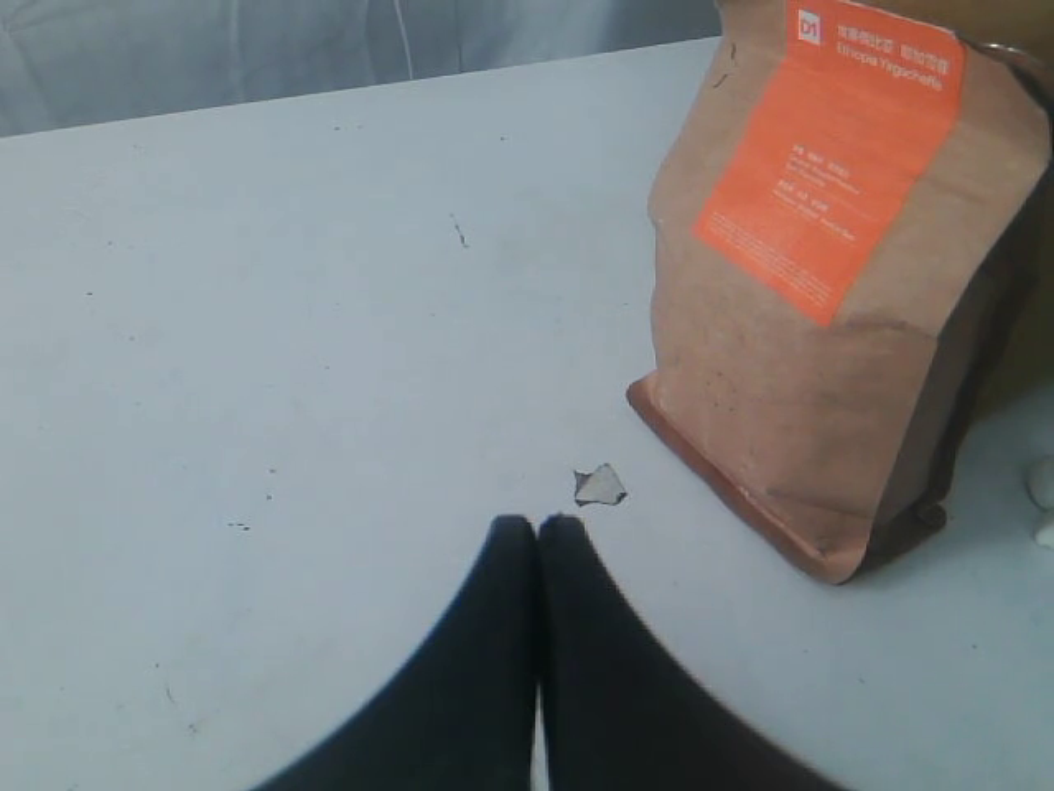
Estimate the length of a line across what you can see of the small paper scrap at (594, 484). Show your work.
Actual size ≈ 1.8 cm
Edges: (574, 486), (620, 483)
Size in the image = √((620 - 574)² + (486 - 483)²) = 46 px
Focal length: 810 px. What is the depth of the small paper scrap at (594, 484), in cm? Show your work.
Depth = focal length × actual size / size in the image = 810 × 1.8 / 46 = 31.7 cm
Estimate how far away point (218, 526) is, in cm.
31.5
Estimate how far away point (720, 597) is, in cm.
27.8
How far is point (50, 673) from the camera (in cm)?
27.0
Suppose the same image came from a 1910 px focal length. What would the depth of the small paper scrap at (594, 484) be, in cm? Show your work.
Depth = focal length × actual size / size in the image = 1910 × 1.8 / 46 = 74.7 cm
